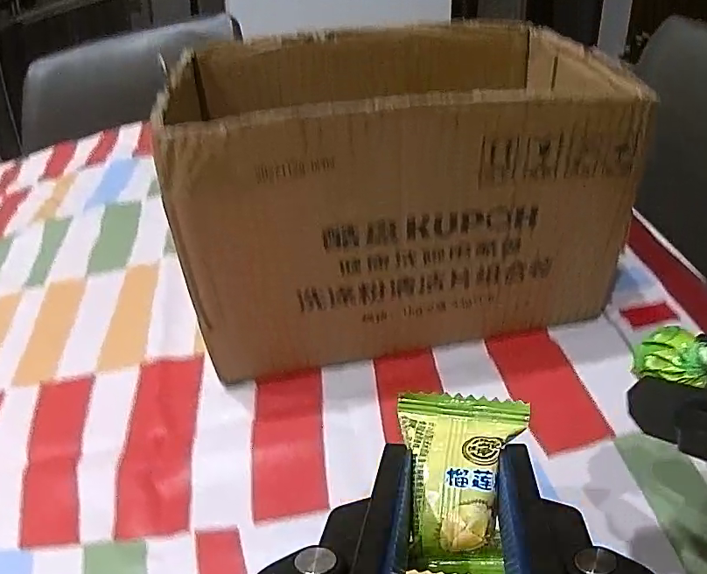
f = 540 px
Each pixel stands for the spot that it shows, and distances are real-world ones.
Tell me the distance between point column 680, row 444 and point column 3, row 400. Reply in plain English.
About 14.4 in apart.
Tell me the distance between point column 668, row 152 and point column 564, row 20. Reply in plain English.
About 102.1 in apart.
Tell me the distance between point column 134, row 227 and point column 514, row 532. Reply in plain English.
About 16.9 in apart.
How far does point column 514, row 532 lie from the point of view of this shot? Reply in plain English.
3.1 in.
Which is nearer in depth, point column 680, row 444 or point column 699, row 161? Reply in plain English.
Point column 680, row 444, it seems.
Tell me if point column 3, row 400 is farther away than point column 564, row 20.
no
